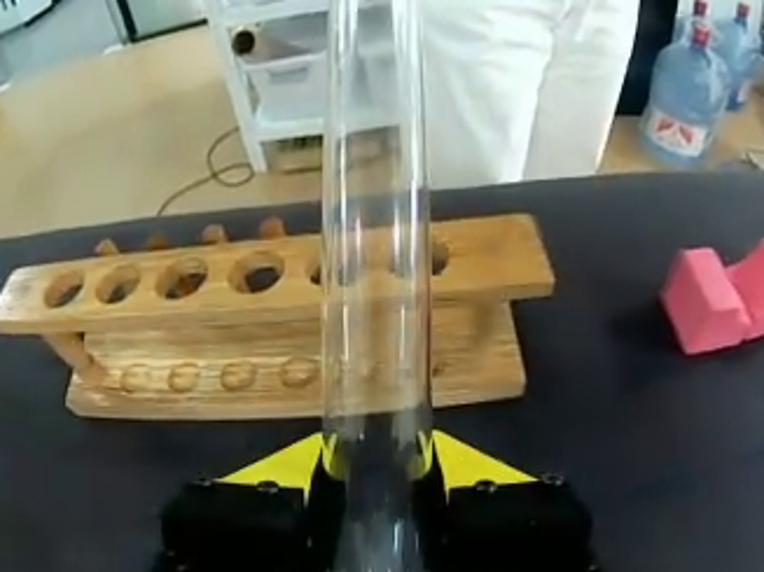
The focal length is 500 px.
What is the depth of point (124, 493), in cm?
19.9
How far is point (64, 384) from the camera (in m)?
0.242
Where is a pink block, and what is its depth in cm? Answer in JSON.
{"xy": [699, 300], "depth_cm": 21.2}
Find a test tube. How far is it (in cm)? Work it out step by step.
Location: (372, 253)
Edges: (324, 367), (429, 365)
Size in the image = √((429 - 324)² + (367 - 365)²) = 105 px
Physical size ≈ 2.1 cm
Distance = focal length × physical size / size in the image = 500 × 2.1 / 105 = 10.0 cm
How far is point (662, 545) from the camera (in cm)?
16.5
